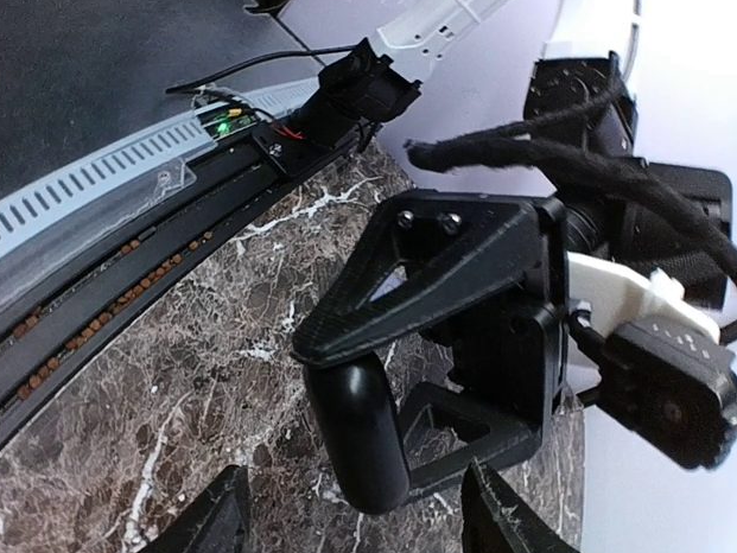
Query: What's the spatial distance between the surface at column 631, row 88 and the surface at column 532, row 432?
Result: ~22.8 cm
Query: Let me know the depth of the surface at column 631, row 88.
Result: ~21.4 cm
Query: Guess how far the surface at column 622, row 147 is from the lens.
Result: ~21.2 cm
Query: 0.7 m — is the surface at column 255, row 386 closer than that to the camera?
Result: yes
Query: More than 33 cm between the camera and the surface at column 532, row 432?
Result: no
